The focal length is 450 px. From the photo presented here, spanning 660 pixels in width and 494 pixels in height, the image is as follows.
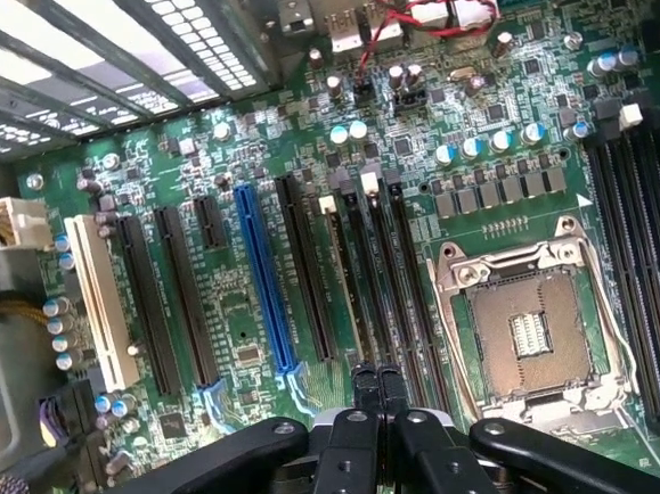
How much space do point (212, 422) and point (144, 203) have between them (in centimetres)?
11.2

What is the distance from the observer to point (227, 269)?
22.3 cm

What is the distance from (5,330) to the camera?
0.21 m

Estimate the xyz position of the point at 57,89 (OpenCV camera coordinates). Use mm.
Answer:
(-103, -60, 172)

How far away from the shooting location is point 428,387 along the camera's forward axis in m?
0.21

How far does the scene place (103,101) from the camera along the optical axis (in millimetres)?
192

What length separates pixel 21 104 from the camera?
17.6 centimetres

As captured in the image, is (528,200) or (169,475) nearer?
(169,475)

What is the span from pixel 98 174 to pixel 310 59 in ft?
0.39

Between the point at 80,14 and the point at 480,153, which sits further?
the point at 480,153

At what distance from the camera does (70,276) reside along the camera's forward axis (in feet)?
0.74

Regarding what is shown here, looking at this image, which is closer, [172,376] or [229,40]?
[229,40]

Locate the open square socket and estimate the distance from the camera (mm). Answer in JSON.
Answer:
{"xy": [530, 330], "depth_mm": 208}

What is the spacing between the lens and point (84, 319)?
22.9 centimetres

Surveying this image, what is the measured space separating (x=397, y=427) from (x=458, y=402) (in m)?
0.11

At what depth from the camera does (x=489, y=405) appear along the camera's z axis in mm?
209

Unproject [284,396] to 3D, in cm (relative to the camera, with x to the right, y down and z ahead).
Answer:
(-2.2, 7.4, 22.1)

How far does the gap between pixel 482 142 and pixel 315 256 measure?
0.10 meters
